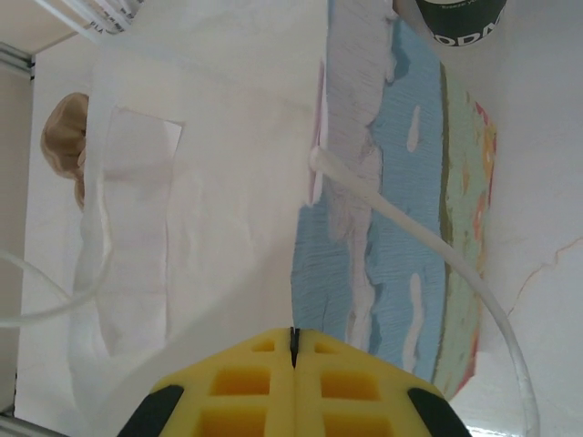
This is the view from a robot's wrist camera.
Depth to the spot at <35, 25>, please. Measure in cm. 67.0
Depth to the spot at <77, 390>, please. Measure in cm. 57.4
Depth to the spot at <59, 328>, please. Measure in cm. 61.1
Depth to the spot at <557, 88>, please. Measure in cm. 30.8
